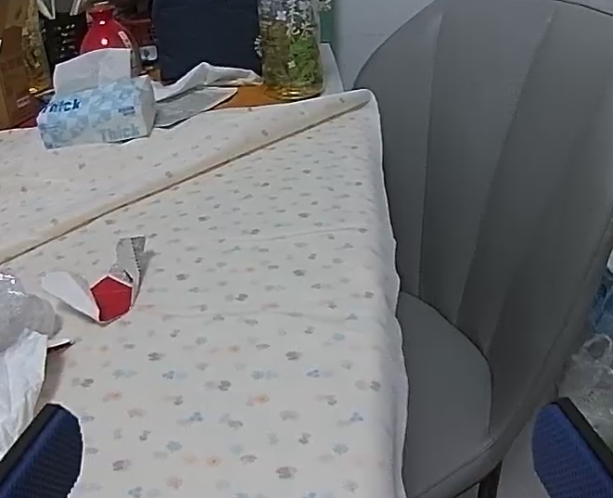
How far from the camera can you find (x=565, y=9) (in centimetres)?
62.1

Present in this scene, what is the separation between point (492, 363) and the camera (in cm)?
70.3

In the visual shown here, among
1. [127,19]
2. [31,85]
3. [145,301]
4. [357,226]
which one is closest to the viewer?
[145,301]

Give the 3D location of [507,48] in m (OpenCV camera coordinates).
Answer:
(0.263, -0.261, 0.680)

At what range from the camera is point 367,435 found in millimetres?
294

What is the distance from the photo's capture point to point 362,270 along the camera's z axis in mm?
423

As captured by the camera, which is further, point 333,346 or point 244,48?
point 244,48

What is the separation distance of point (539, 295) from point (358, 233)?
248 millimetres

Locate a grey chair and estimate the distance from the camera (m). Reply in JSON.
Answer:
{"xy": [517, 198], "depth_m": 0.661}

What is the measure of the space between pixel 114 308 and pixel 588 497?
1.171ft

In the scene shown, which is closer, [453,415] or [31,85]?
[453,415]

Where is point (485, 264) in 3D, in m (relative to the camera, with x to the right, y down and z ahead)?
(0.237, 0.021, 0.730)

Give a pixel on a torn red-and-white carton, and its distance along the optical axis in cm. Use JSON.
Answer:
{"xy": [110, 287], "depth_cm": 40.6}

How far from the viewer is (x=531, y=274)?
612 millimetres

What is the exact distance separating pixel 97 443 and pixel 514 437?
50.7cm

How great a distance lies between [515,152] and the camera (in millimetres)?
672

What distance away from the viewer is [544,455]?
102mm

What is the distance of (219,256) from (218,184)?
13.0cm

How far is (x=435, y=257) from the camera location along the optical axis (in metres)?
0.819
